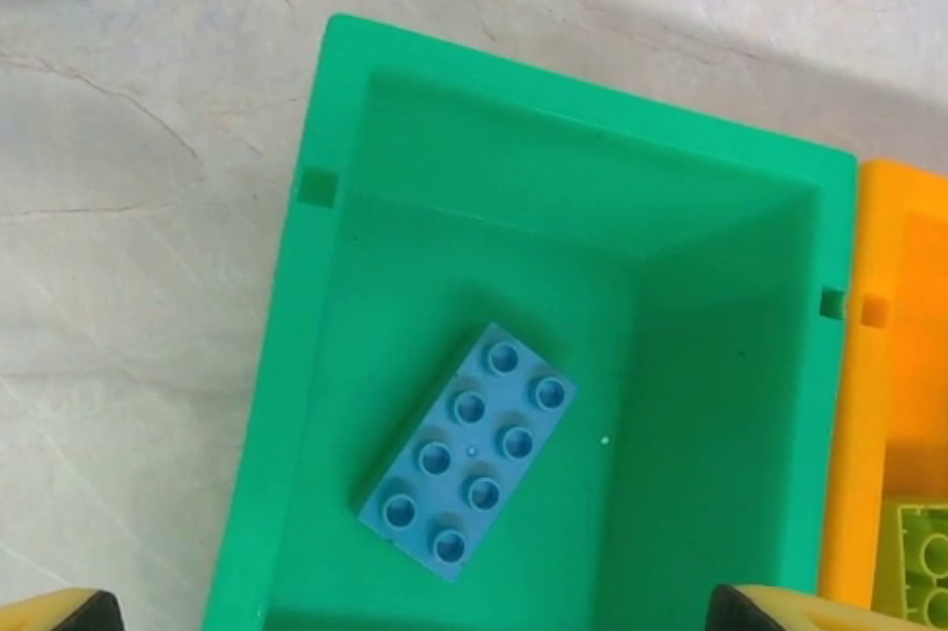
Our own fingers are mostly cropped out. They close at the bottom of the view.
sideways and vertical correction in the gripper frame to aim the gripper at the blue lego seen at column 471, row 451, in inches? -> right by 0.6 inches, then down by 1.6 inches
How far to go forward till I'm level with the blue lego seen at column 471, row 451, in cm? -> 9.9 centimeters
